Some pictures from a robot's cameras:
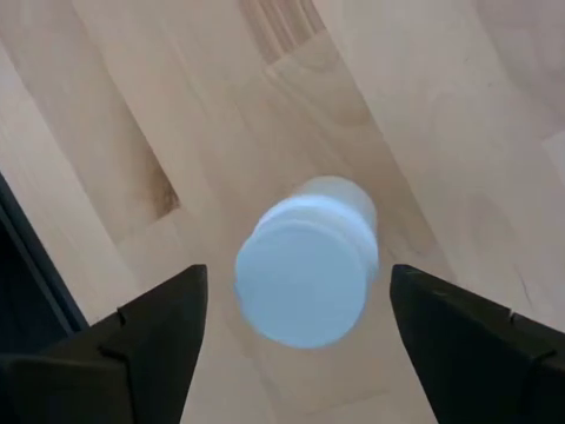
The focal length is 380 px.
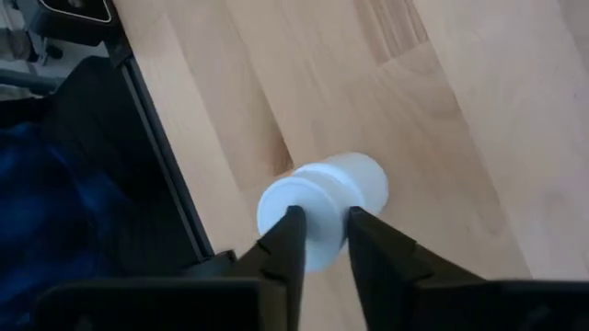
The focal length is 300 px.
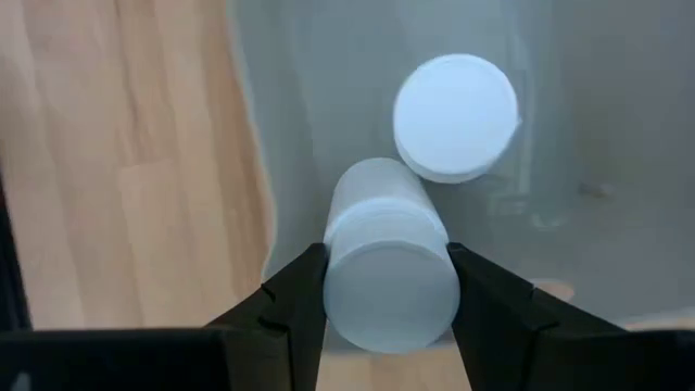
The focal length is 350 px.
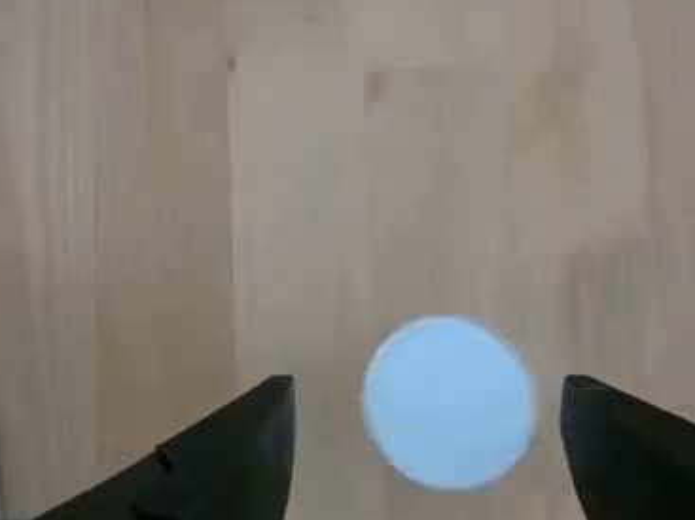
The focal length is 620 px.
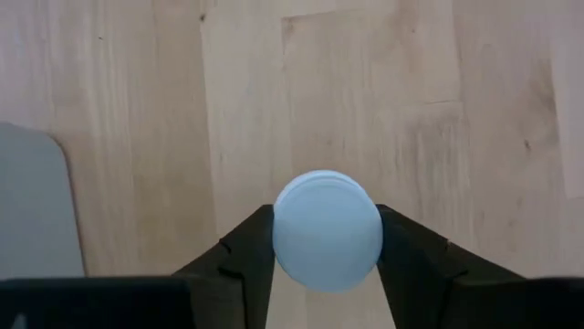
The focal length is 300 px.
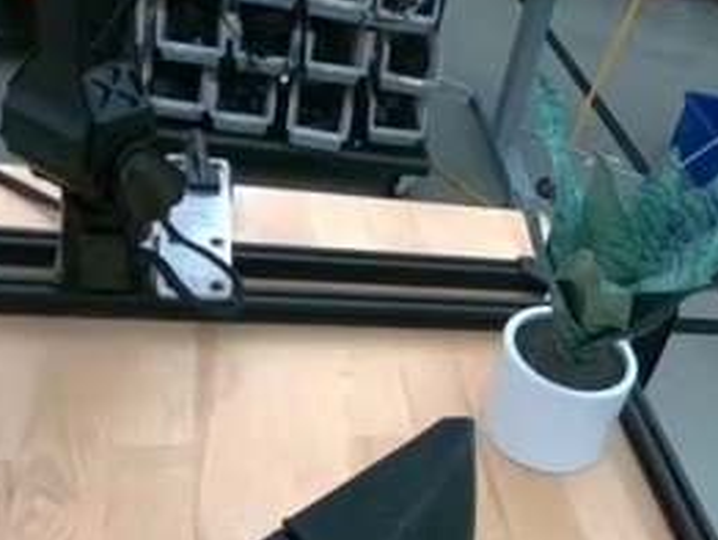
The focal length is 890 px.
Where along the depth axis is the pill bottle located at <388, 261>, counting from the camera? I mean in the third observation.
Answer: The depth of the pill bottle located at <388, 261> is 86 mm.
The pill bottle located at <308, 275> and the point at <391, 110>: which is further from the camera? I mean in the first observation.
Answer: Ranking the pill bottle located at <308, 275> and the point at <391, 110> by depth, the farther comes out as the point at <391, 110>.
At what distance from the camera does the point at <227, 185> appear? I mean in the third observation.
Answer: Relative to the camera, the point at <227, 185> sits at a depth of 198 mm.
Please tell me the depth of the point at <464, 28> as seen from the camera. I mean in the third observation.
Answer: From where the picture was taken, the point at <464, 28> is about 166 mm away.
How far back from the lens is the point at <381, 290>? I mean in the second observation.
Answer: Relative to the camera, the point at <381, 290> sits at a depth of 72 mm.
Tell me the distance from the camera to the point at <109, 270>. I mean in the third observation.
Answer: Relative to the camera, the point at <109, 270> sits at a depth of 220 mm.
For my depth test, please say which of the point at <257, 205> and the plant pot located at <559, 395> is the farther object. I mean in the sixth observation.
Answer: When the point at <257, 205> and the plant pot located at <559, 395> are compared by camera distance, the farther is the point at <257, 205>.
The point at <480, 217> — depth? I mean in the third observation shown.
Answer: Relative to the camera, the point at <480, 217> sits at a depth of 171 mm.
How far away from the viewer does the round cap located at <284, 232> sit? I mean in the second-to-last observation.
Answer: From the lens, the round cap located at <284, 232> is about 92 mm away.
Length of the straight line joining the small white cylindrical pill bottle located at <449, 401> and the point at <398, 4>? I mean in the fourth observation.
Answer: The segment joining the small white cylindrical pill bottle located at <449, 401> and the point at <398, 4> has a length of 145 mm.
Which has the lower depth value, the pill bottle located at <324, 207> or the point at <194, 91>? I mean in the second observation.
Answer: Comparing how far the pill bottle located at <324, 207> and the point at <194, 91> are from the camera, the nearer is the pill bottle located at <324, 207>.
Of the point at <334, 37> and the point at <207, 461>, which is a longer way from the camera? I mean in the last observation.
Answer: Comparing the point at <334, 37> with the point at <207, 461>, the object at greater depth is the point at <334, 37>.
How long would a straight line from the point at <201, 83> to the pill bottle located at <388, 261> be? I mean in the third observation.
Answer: The 3D distance between the point at <201, 83> and the pill bottle located at <388, 261> comes to 165 mm.
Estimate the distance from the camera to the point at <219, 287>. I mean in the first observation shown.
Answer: The distance between the lens and the point at <219, 287> is 181 mm.
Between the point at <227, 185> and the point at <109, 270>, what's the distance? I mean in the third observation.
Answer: In the real scene, the point at <227, 185> and the point at <109, 270> are separated by 102 mm, point to point.
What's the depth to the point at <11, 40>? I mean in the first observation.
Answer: Seen from the camera, the point at <11, 40> lies at a depth of 181 mm.
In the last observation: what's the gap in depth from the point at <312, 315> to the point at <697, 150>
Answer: From the camera, the point at <697, 150> is more distant than the point at <312, 315> by 2197 mm.
